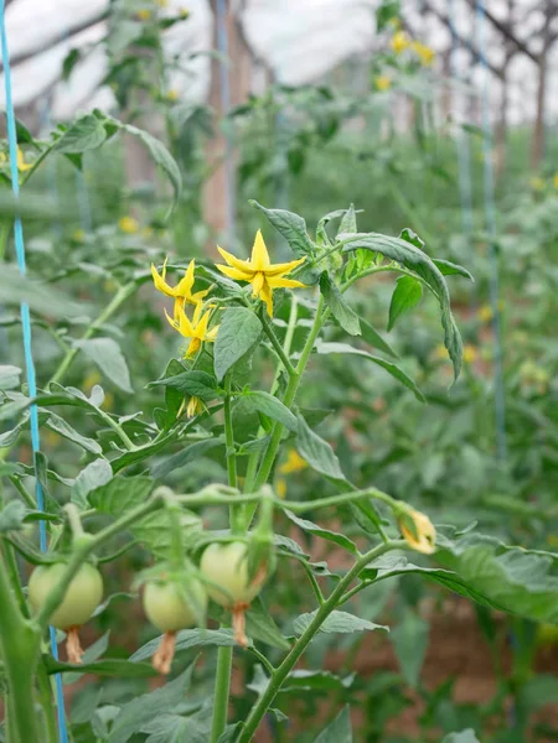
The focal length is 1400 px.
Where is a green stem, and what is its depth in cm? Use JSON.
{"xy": [273, 391], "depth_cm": 60.8}
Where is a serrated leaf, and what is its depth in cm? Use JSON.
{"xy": [420, 270], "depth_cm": 55.5}
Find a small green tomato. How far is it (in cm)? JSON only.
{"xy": [73, 596], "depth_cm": 48.6}
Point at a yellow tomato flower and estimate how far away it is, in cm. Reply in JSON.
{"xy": [261, 271], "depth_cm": 54.1}
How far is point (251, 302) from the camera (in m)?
0.556
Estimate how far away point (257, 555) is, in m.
0.466
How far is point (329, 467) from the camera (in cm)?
50.7
